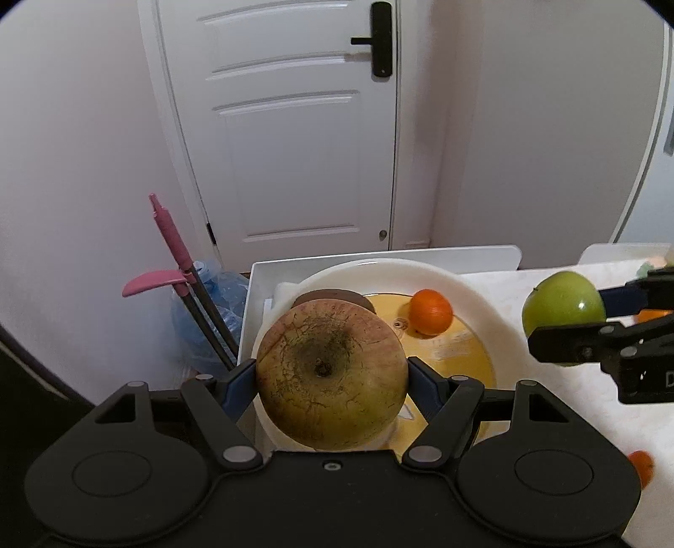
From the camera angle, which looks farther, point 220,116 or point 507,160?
point 220,116

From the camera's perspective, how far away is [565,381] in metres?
0.21

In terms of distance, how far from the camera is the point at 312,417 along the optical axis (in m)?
0.12

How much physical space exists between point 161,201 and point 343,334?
105.1 cm

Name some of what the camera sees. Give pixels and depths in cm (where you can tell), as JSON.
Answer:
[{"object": "white bowl", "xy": [471, 291], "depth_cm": 25.1}, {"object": "russeted yellow-brown apple", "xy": [332, 372], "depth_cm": 12.1}, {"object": "blue water bottle", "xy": [219, 302]}, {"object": "white tray", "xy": [379, 254]}, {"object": "white door", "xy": [294, 125], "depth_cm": 97.3}, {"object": "small orange", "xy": [431, 310], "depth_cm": 23.5}]

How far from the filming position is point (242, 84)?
33.20 inches

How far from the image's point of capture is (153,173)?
861 mm

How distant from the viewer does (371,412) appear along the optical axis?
11.7 centimetres

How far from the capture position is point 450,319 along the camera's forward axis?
0.793 feet

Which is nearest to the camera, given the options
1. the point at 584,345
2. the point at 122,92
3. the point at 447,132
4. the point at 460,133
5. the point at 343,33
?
the point at 584,345

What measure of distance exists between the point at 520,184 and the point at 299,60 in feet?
2.50

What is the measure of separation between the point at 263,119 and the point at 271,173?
0.22 m

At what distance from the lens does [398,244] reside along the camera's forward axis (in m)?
1.40

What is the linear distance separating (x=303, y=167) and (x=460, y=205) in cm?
58.5

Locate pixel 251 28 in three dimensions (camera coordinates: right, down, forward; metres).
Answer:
(-0.253, -0.828, 0.702)

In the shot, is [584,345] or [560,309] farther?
[560,309]

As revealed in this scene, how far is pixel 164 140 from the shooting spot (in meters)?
0.91

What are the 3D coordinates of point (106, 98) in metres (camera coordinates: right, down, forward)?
(-0.594, -0.510, 0.546)
